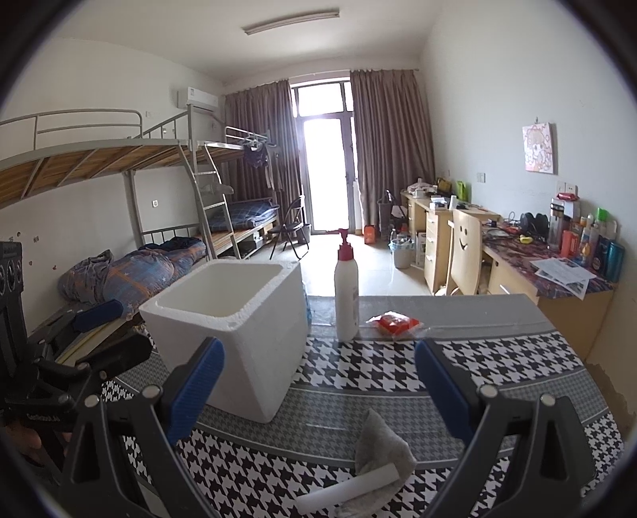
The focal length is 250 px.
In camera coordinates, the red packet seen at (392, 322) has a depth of 42 cm.
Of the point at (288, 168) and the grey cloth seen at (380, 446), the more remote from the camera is the point at (288, 168).
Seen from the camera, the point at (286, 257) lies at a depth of 315 cm.
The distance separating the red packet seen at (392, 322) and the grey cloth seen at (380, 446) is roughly 25 cm.
